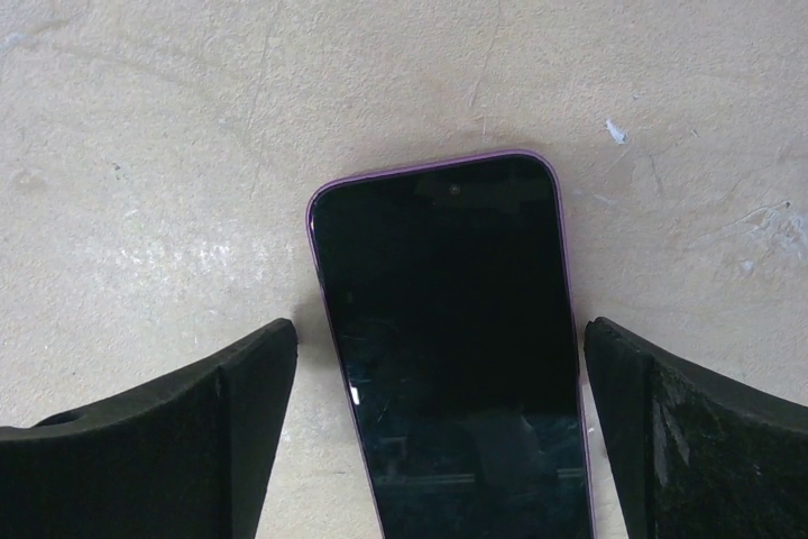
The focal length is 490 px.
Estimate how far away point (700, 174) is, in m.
0.143
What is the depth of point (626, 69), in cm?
13.6
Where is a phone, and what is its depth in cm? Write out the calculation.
Position in the image: (438, 246)
Endpoints: (342, 369), (576, 341)
Span in pixels = √((576 − 342)² + (369 − 341)²) = 236 px
Physical span ≈ 7.1 cm
Distance = focal length × physical span ÷ span in pixels = 490 × 7.1 ÷ 236 = 14.7 cm
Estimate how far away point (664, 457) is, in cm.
9.6
